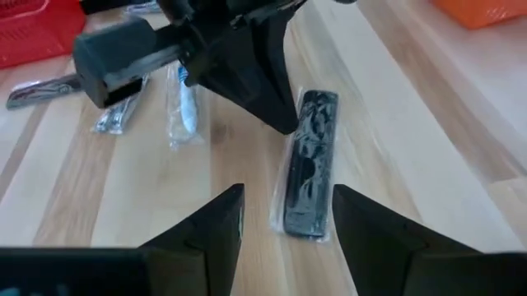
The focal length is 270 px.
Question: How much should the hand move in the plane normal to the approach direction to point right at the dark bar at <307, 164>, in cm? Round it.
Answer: right 2 and down 2

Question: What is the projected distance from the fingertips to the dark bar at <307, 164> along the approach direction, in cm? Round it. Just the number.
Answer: 8

